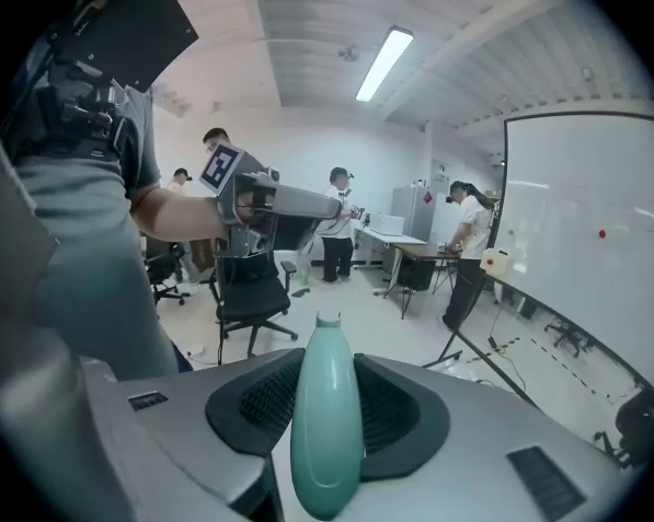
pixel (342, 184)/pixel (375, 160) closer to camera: pixel (342, 184)
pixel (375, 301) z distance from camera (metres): 2.41
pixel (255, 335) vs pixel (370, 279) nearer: pixel (255, 335)
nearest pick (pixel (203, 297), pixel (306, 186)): pixel (203, 297)
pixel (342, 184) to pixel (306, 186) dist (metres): 1.11
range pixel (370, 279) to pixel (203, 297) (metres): 2.89
